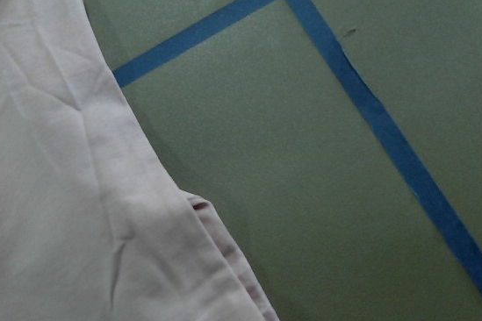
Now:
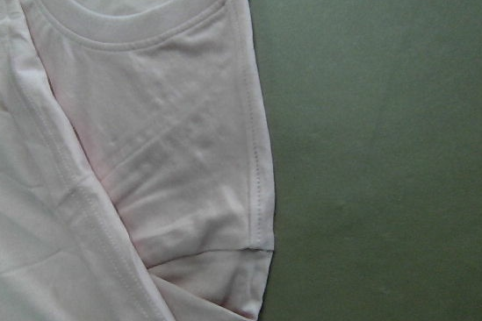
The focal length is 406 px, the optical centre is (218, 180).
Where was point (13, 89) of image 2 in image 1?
out of view
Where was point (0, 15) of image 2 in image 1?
out of view
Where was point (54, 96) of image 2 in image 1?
out of view
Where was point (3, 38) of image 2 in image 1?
out of view
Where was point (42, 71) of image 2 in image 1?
out of view
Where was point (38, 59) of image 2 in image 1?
out of view
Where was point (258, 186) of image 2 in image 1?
out of view
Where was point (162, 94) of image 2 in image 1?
out of view
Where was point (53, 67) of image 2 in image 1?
out of view
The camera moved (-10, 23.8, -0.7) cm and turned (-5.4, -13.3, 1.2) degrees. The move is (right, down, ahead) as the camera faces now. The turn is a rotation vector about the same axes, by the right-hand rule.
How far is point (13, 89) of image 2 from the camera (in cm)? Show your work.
Same point in image 1: out of view, so can't triangulate
Depth by eye ≈ 24.0 cm
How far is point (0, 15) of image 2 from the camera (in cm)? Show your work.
Same point in image 1: out of view, so can't triangulate
Depth by eye ≈ 25.4 cm
